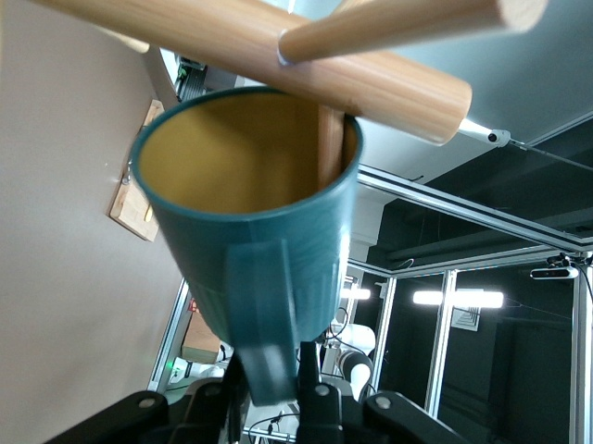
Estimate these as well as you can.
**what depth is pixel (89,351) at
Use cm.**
Maybe 72.8 cm.

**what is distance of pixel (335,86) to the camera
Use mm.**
Close to 106 mm.

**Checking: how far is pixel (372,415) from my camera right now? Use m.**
0.105 m, roughly.

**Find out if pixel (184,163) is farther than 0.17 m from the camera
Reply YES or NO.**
NO

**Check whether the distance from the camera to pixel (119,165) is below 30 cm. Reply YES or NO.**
NO

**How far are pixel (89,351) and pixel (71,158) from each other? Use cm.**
~46.4 cm

